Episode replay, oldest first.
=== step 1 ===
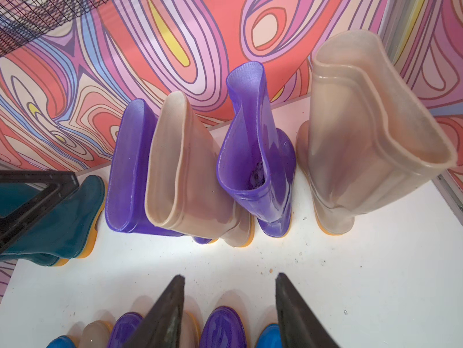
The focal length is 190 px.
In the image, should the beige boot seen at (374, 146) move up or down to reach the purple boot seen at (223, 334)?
down
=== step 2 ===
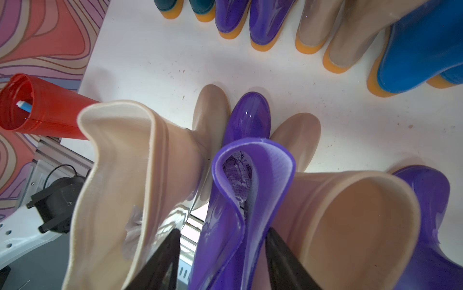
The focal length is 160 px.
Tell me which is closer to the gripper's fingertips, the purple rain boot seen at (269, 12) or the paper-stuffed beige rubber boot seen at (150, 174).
paper-stuffed beige rubber boot
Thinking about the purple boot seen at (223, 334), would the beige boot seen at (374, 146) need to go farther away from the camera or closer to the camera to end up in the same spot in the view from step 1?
farther
